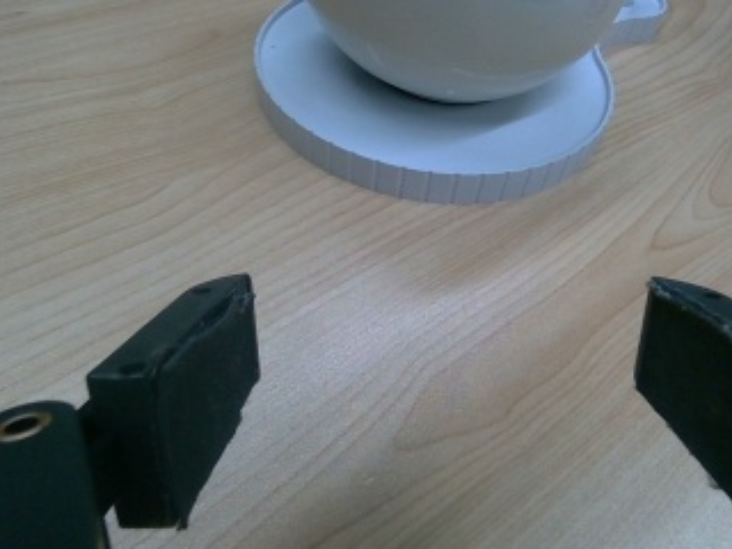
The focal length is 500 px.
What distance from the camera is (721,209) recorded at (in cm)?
20.3

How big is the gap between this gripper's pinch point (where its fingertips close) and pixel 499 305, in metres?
0.07

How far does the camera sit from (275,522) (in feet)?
0.42

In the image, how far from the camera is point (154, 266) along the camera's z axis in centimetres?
17.4

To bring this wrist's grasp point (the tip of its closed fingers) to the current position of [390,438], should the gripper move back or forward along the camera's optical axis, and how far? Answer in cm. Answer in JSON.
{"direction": "forward", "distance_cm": 2.9}

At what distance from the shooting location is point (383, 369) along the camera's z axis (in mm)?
154

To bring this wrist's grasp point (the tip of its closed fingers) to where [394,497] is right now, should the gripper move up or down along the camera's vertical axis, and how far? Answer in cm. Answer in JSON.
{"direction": "down", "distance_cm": 5.2}

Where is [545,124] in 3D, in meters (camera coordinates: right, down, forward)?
(0.079, -0.066, 0.212)

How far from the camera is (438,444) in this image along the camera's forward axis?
0.463 ft

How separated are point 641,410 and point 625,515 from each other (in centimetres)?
3.3

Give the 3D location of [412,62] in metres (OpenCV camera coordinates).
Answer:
(0.018, -0.078, 0.183)

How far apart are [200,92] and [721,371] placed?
22.8 centimetres

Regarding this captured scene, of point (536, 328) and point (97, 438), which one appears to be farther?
point (536, 328)

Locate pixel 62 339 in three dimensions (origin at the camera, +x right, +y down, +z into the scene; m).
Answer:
(-0.092, 0.020, 0.156)

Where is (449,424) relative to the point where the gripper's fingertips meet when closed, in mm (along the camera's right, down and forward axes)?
(7, 37, 32)

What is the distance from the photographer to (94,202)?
189 millimetres

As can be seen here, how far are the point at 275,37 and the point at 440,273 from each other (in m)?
0.14

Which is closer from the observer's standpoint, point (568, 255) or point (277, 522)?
point (277, 522)

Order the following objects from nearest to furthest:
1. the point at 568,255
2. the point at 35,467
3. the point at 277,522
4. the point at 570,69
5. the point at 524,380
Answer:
the point at 35,467
the point at 277,522
the point at 524,380
the point at 568,255
the point at 570,69

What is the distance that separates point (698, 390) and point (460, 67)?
14.3 centimetres

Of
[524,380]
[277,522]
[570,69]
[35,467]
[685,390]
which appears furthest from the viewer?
[570,69]

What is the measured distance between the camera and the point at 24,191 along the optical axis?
19.0 centimetres

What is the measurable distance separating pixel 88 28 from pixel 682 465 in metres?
0.31

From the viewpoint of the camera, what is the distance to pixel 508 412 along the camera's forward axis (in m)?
0.15

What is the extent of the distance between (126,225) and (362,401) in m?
0.11

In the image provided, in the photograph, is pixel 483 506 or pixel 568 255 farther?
pixel 568 255

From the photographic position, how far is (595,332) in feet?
0.54
